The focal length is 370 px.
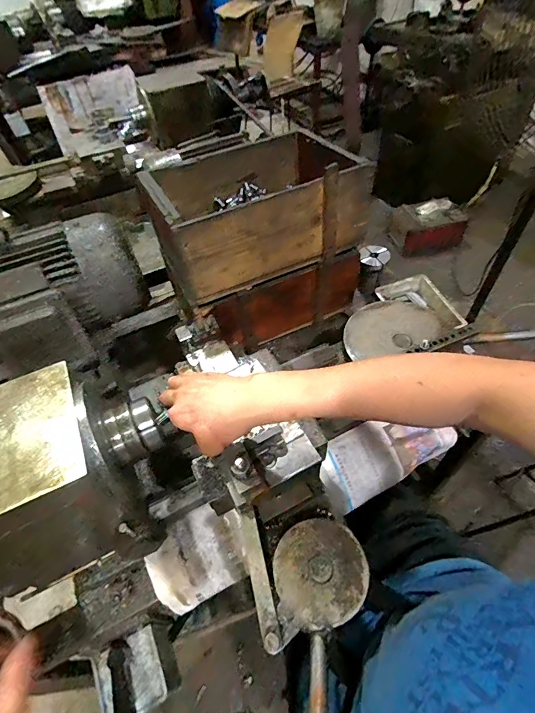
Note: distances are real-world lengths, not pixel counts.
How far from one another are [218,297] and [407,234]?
1.80 m

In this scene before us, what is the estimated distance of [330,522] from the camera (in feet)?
1.38

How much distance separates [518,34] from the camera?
1.42 m

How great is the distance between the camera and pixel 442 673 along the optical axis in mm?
263

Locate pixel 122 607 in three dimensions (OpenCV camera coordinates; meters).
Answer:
(-0.211, 0.367, 0.543)

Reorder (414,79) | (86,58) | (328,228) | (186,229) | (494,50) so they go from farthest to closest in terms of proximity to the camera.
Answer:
(86,58), (414,79), (494,50), (328,228), (186,229)

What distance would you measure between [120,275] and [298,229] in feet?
1.03

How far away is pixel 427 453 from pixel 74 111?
2.75 metres

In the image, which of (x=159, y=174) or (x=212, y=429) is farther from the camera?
(x=159, y=174)

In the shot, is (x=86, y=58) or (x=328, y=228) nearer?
(x=328, y=228)

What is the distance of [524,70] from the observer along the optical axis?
5.401 feet

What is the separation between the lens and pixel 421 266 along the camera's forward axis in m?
2.16

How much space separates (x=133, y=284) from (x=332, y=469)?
464mm

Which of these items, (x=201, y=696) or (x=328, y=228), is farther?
(x=201, y=696)

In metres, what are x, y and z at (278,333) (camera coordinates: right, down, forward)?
(0.025, -0.049, 0.811)

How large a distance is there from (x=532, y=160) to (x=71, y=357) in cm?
211.3

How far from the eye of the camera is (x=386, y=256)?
0.84 metres

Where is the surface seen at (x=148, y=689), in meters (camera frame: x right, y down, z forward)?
(-0.165, 0.462, 0.517)

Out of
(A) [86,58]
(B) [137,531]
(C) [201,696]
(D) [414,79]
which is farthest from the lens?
(A) [86,58]

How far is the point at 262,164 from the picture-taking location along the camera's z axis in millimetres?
760

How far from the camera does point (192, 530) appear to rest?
1.822 ft

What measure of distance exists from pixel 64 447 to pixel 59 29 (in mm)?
2736

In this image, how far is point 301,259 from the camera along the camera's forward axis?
0.68 metres
